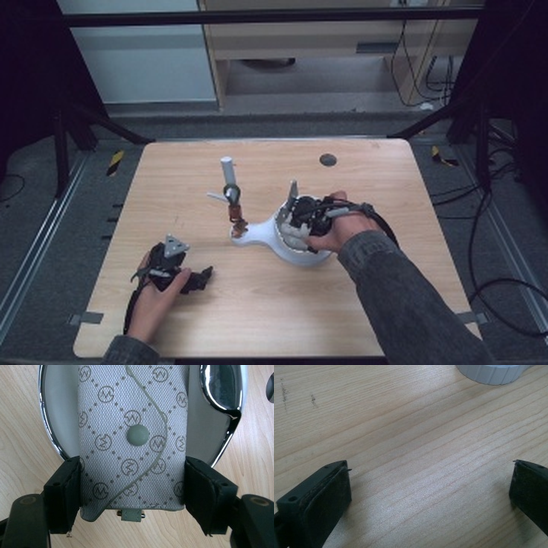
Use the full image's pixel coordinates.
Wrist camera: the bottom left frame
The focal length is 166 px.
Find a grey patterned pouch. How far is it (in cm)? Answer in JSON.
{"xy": [132, 441], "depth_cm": 8.2}
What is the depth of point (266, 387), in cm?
25.4
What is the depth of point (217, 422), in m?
0.11
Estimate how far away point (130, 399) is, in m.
0.08
